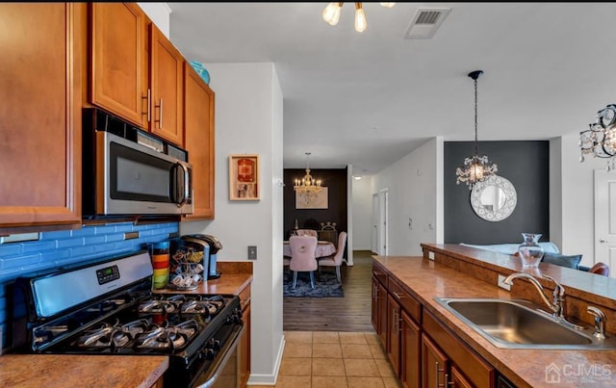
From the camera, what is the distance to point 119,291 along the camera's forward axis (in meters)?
1.63

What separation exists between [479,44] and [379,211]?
7392mm

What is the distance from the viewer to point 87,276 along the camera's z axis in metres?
1.44

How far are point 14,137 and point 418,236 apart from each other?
5656 millimetres

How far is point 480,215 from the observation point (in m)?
5.33

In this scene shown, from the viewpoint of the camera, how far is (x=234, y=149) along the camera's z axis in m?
2.59

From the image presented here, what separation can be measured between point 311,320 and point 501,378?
302cm

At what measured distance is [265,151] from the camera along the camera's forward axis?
8.46 ft

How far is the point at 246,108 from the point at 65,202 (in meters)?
1.71

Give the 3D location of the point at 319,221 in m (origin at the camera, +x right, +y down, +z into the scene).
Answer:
(0.28, 0.71, 8.36)

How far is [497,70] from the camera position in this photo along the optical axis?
2.69 m

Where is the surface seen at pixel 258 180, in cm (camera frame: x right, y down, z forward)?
(-38, -10, 255)

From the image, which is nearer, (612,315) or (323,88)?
(612,315)

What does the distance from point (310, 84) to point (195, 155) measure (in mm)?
1323

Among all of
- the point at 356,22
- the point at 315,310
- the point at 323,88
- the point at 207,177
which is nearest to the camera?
the point at 356,22

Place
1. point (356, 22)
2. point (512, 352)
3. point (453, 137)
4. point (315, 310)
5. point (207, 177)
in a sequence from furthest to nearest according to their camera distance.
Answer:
point (453, 137), point (315, 310), point (207, 177), point (356, 22), point (512, 352)

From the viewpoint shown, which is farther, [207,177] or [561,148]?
[561,148]

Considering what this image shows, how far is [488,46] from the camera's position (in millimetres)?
2293

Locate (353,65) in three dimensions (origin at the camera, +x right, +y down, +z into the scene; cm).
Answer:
(36, -101, 259)

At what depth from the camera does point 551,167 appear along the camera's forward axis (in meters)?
5.30

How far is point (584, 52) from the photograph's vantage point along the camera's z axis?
239 cm

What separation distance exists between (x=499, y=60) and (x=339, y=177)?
6058 mm

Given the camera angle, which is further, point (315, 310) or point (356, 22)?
point (315, 310)
